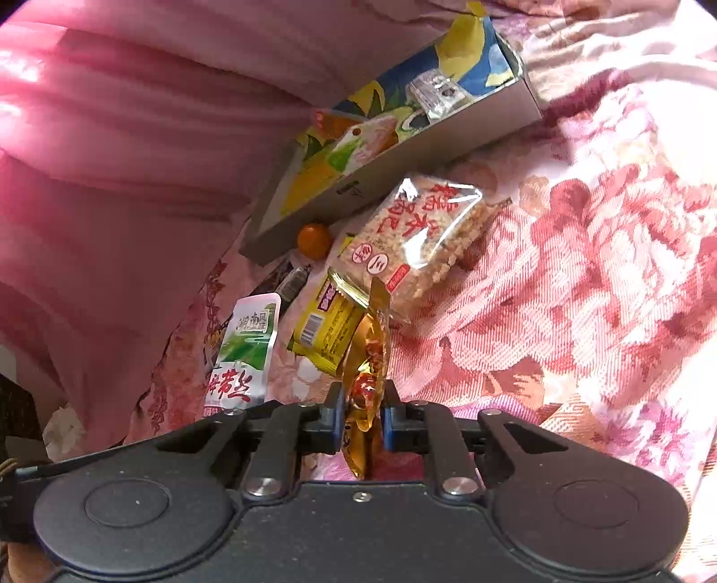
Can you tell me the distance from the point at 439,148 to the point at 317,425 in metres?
0.210

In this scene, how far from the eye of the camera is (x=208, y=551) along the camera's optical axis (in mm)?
38

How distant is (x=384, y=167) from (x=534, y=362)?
0.180m

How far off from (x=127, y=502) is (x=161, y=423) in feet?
1.493

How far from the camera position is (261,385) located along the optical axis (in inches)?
7.25

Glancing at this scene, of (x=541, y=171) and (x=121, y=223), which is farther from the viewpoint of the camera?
(x=121, y=223)

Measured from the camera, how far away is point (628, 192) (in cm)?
13.5

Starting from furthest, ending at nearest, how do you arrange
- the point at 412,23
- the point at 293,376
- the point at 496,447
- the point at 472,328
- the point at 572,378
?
the point at 412,23, the point at 293,376, the point at 472,328, the point at 572,378, the point at 496,447

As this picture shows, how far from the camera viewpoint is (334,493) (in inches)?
2.21

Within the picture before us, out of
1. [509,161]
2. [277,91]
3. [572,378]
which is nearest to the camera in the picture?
[572,378]

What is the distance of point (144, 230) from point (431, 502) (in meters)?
0.684

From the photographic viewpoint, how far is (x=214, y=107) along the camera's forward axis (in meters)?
0.457

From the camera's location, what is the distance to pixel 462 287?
0.195 meters

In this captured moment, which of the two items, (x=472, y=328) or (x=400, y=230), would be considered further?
(x=400, y=230)

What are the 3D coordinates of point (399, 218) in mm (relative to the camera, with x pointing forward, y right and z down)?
(220, 25, -62)

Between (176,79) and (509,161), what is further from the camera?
(176,79)

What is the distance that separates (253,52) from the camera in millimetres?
408

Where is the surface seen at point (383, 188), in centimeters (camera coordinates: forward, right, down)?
(26.3, 1.7, -10.0)

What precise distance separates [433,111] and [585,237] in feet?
0.484

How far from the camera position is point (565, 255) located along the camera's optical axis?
0.516ft

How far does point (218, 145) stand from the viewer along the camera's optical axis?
1.600 ft

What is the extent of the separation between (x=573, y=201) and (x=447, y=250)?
0.084 meters

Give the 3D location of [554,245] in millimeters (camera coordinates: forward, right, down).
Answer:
(163, 107, -36)
